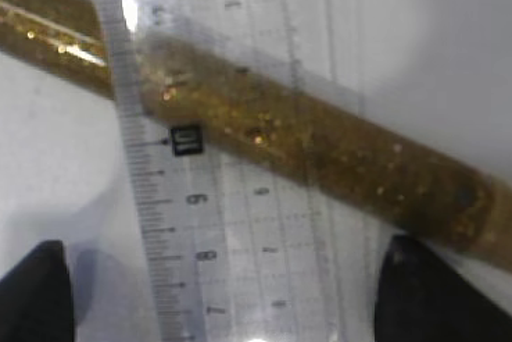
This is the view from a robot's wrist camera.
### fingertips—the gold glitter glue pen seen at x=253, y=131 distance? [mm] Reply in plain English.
The distance from the fingertips to the gold glitter glue pen seen at x=253, y=131 is 27 millimetres.

